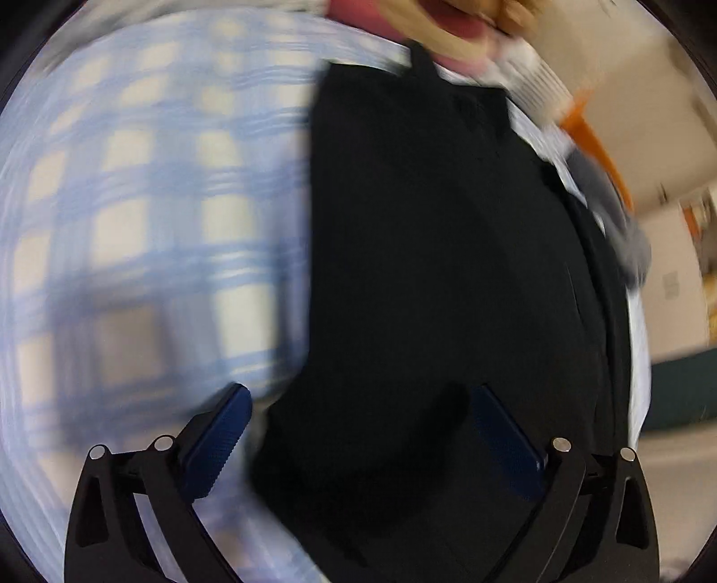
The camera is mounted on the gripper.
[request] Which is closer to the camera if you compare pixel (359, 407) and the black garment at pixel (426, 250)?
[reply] pixel (359, 407)
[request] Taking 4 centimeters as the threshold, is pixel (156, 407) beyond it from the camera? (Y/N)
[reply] Y
